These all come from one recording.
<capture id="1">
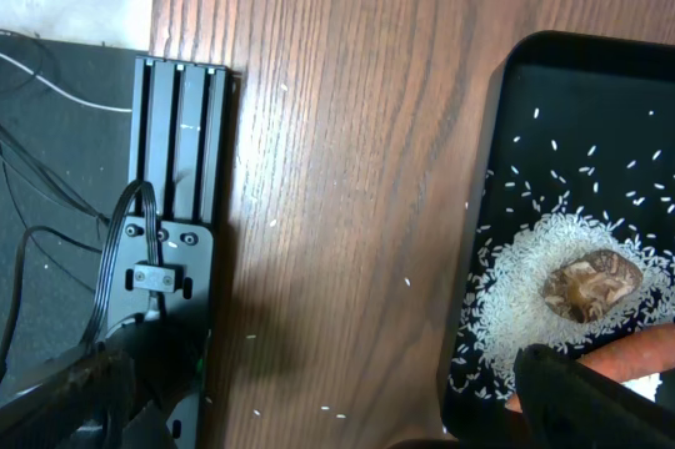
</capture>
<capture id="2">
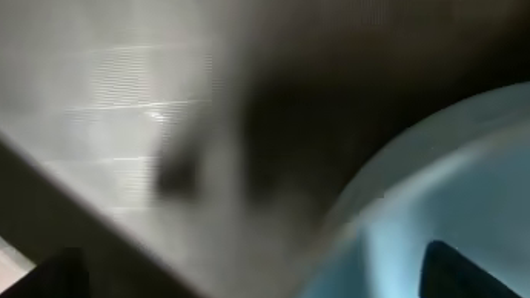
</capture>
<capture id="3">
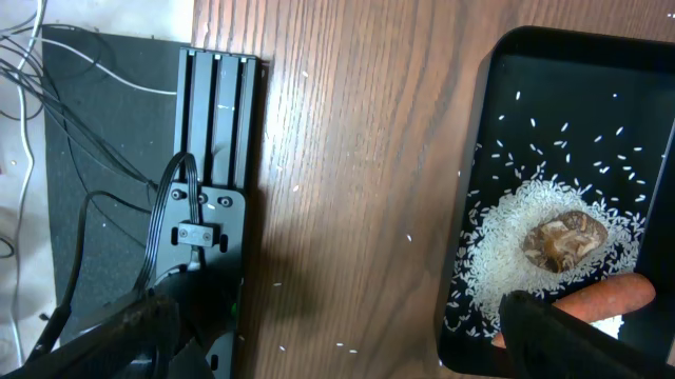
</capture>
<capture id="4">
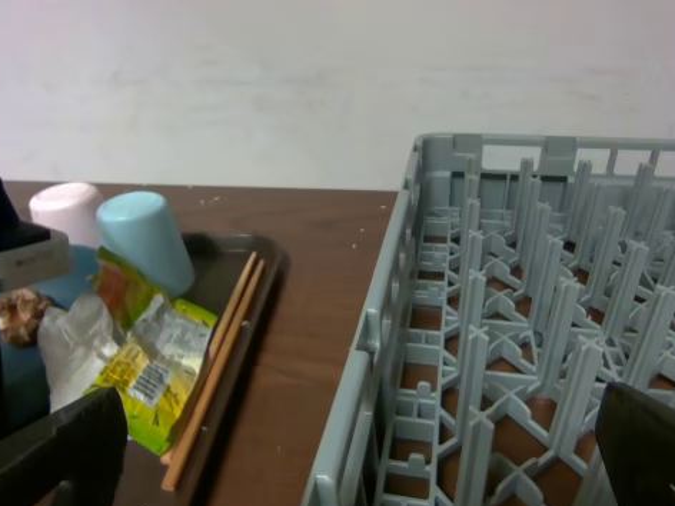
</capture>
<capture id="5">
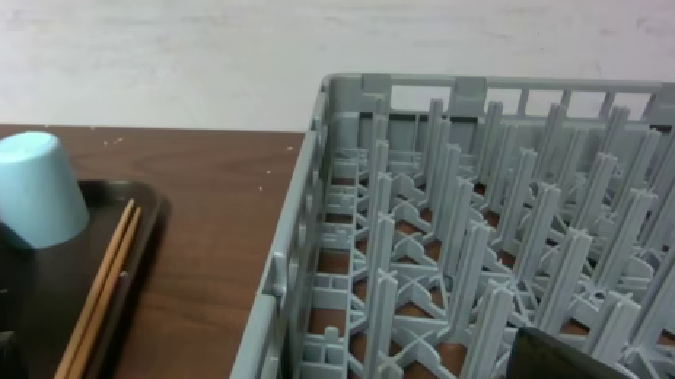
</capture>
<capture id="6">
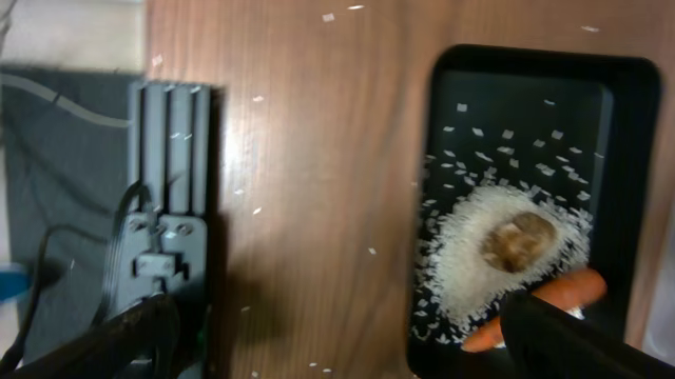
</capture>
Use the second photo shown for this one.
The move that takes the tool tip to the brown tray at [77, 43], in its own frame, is 0.04 m left, 0.04 m up and 0.03 m forward.
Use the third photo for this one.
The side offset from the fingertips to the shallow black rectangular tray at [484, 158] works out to 0.12 m right.
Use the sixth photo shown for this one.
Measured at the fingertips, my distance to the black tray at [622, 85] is 0.33 m.
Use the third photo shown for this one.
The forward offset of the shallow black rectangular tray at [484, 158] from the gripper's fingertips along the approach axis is 0.20 m.
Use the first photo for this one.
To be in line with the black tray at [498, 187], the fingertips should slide 0.12 m right.
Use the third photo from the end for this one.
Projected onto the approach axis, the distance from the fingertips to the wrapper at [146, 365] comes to 0.16 m.
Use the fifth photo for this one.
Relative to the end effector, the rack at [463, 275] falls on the right.
